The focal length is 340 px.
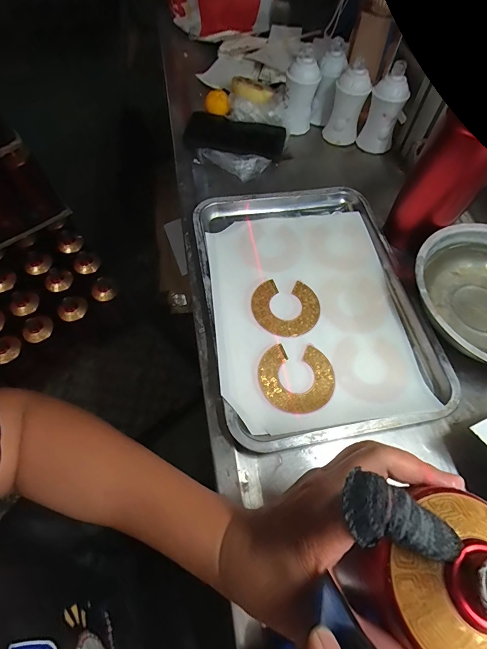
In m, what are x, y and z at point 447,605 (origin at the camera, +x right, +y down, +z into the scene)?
(0.090, 0.125, 0.151)

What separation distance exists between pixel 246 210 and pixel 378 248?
193 mm

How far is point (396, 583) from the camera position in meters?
0.160

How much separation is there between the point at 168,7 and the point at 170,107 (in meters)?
0.323

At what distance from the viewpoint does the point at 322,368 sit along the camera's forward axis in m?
0.388

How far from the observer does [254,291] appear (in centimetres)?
43.1

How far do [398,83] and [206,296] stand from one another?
0.446 m

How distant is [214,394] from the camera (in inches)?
14.32

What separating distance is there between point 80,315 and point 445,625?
932mm

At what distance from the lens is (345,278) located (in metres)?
0.451

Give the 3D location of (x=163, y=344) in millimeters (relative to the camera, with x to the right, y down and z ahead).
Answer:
(-259, 63, 1095)

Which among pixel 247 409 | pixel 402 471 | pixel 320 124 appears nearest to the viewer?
pixel 402 471

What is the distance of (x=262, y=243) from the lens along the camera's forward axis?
18.44 inches

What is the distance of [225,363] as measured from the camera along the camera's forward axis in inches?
14.35

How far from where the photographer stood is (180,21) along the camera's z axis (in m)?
0.762

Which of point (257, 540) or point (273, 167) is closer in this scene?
point (257, 540)

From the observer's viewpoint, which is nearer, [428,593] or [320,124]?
[428,593]

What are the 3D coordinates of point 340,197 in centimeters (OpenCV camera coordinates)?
(14.4, -18.8, 50.4)

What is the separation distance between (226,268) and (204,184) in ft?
0.608

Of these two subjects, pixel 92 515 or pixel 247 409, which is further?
pixel 247 409

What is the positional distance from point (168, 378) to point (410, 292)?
0.803 metres

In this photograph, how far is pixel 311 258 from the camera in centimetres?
46.5

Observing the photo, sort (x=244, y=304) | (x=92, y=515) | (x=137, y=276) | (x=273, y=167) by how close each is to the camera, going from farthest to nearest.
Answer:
(x=137, y=276) → (x=273, y=167) → (x=244, y=304) → (x=92, y=515)
